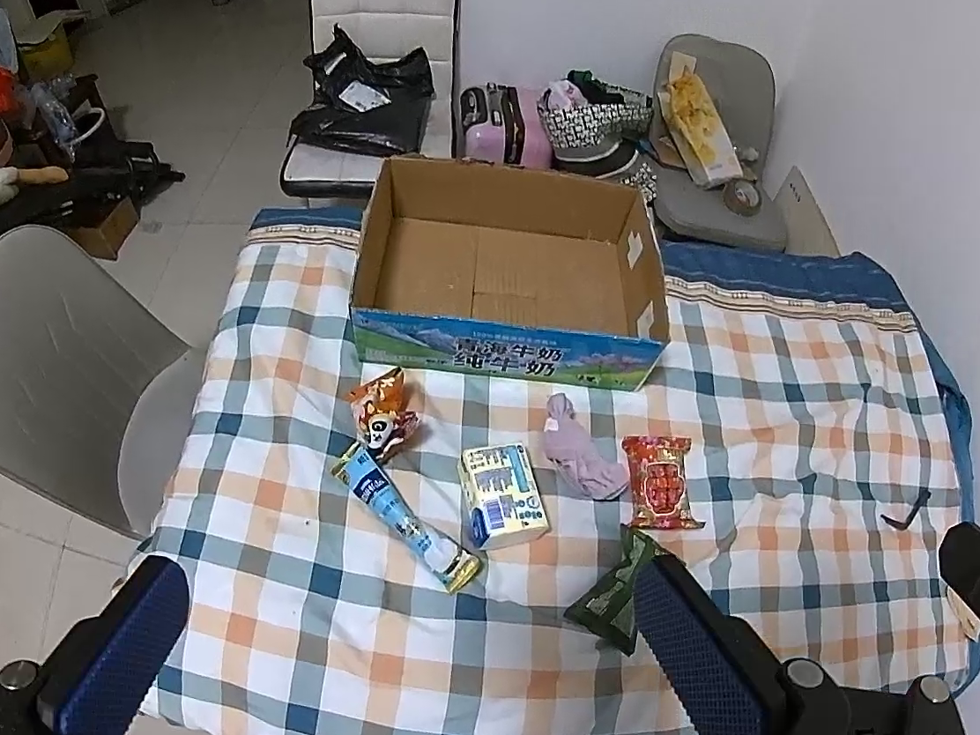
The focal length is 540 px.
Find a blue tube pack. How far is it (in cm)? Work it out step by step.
Position in the image: (405, 515)
Edge pixels: (344, 454), (471, 581)
Apparent size = √((471 − 344)² + (581 − 454)²) = 180 px
Physical size ≈ 17.8 cm
Distance = focal length × physical size ÷ apparent size = 540 × 17.8 ÷ 180 = 53.4 cm
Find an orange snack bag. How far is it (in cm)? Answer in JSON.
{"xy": [383, 408], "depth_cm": 55.6}
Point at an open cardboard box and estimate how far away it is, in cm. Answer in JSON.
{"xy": [508, 267], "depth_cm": 68.9}
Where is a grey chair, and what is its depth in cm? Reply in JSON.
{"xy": [52, 365], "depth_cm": 72.5}
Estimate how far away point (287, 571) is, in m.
0.50
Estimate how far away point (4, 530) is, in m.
1.20
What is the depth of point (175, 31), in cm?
267.5
